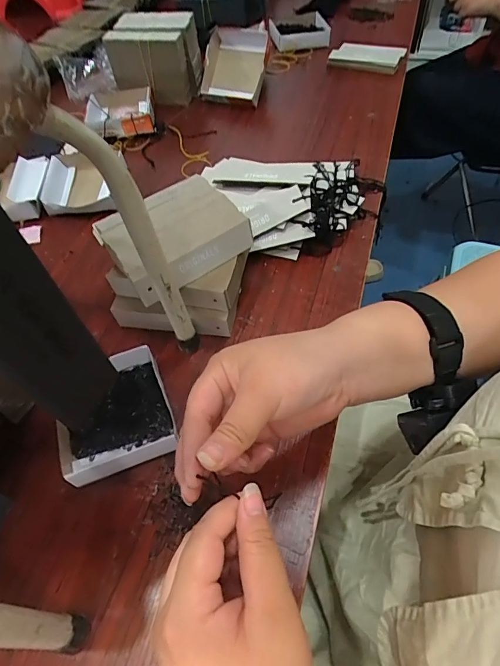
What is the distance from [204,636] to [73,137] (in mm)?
261

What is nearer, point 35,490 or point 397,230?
point 35,490

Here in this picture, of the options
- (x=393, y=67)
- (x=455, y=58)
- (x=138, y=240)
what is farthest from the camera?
(x=455, y=58)

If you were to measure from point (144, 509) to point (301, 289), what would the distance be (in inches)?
11.01

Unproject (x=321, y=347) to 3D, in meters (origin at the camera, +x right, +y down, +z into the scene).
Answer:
(0.044, 0.009, 0.250)

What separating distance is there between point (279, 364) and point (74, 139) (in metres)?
0.17

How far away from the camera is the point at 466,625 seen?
0.576ft

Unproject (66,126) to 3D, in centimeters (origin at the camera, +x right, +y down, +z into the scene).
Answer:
(-10.1, -11.3, 22.2)

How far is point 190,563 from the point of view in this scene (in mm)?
195

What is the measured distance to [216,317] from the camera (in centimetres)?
41.8

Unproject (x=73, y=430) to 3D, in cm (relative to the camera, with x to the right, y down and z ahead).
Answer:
(-16.7, 9.2, 38.2)

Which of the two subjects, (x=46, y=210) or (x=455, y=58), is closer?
(x=46, y=210)

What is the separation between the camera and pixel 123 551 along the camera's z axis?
328 mm

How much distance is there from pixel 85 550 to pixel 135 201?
0.913ft

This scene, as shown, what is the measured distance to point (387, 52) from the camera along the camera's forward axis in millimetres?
802

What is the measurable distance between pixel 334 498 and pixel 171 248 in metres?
0.35

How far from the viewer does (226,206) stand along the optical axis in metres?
0.41

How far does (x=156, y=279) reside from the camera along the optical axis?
0.34 m

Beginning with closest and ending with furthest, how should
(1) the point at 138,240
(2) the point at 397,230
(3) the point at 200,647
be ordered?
(3) the point at 200,647 → (1) the point at 138,240 → (2) the point at 397,230

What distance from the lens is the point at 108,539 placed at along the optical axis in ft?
1.10

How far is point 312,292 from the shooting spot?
464 mm

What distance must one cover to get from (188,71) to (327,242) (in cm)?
46.0

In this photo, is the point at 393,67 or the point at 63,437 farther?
the point at 393,67
